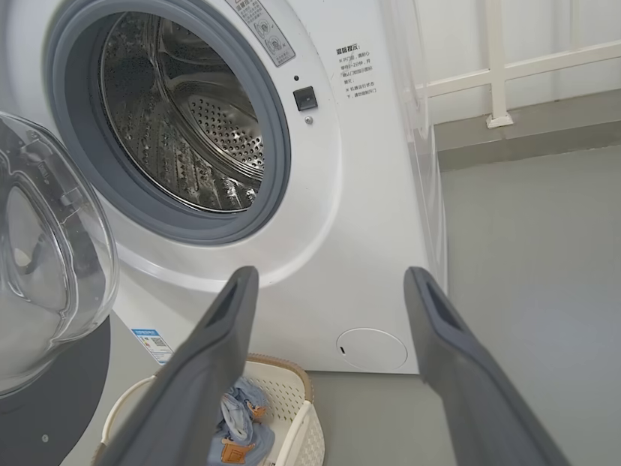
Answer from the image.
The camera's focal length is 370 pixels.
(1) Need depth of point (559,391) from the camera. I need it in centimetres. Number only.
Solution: 48.2
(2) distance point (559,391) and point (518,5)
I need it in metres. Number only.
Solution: 0.859
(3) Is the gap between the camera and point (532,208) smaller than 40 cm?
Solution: No
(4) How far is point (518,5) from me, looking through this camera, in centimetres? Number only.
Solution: 84.1
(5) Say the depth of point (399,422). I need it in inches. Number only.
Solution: 20.4
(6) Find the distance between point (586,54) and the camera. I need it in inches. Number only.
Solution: 33.4
